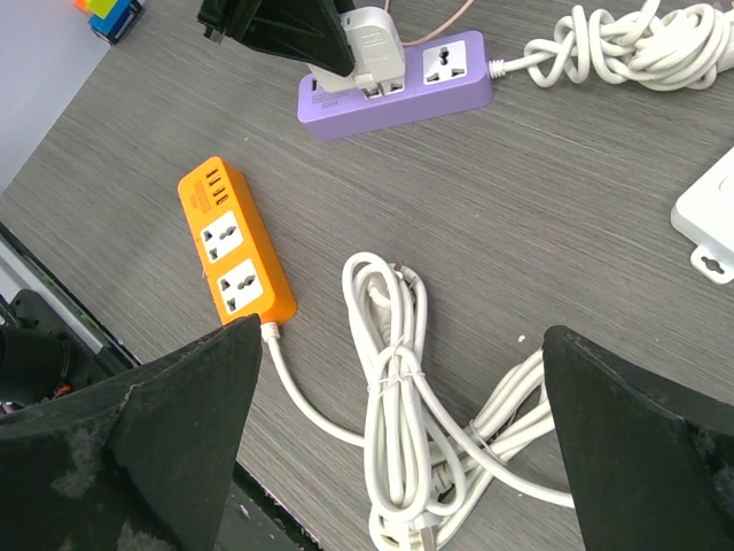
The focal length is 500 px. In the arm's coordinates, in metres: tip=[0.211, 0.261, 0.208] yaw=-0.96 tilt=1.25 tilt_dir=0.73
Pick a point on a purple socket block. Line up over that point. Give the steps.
Purple socket block: at (344, 114)
Going straight down, the gripper lands at: (500, 397)
Offset right in the picture ≈ -0.108 m
Offset up in the picture ≈ 0.224 m
Picture right, in the arm's axes = (cos(yaw), sin(yaw)) = (cos(-0.96), sin(-0.96)) = (0.574, -0.819)
Picture up, in the arm's axes = (-sin(yaw), cos(yaw)) = (0.819, 0.574)
Move = offset right * picture right + offset up * picture up = -0.108 * (0.574, -0.819) + 0.224 * (0.819, 0.574) = (0.121, 0.217) m
Target = tip + move = (0.211, 0.261) + (0.121, 0.217) = (0.332, 0.478) m
Length of the move = sqrt(0.121^2 + 0.217^2) = 0.248 m
Lined up before moving (within 0.02 m)? 0.248 >= 0.02, so no
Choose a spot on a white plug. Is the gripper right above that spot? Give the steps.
White plug: at (375, 77)
Going straight down, the gripper lands at: (500, 397)
Offset right in the picture ≈ -0.070 m
Offset up in the picture ≈ 0.225 m
Picture right, in the arm's axes = (cos(yaw), sin(yaw)) = (cos(-0.96), sin(-0.96)) = (0.574, -0.819)
Picture up, in the arm's axes = (-sin(yaw), cos(yaw)) = (0.819, 0.574)
Move = offset right * picture right + offset up * picture up = -0.070 * (0.574, -0.819) + 0.225 * (0.819, 0.574) = (0.144, 0.186) m
Target = tip + move = (0.211, 0.261) + (0.144, 0.186) = (0.355, 0.447) m
Length of the move = sqrt(0.144^2 + 0.186^2) = 0.235 m
Lined up (within 0.02 m)? 0.235 >= 0.02, so no
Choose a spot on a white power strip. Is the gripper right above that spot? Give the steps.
White power strip: at (733, 255)
Going straight down, the gripper lands at: (500, 397)
Offset right in the picture ≈ 0.138 m
Offset up in the picture ≈ 0.073 m
Picture right, in the arm's axes = (cos(yaw), sin(yaw)) = (cos(-0.96), sin(-0.96)) = (0.574, -0.819)
Picture up, in the arm's axes = (-sin(yaw), cos(yaw)) = (0.819, 0.574)
Move = offset right * picture right + offset up * picture up = 0.138 * (0.574, -0.819) + 0.073 * (0.819, 0.574) = (0.139, -0.071) m
Target = tip + move = (0.211, 0.261) + (0.139, -0.071) = (0.350, 0.190) m
Length of the move = sqrt(0.139^2 + (-0.071)^2) = 0.156 m
Lined up (within 0.02 m)? 0.156 >= 0.02, so no
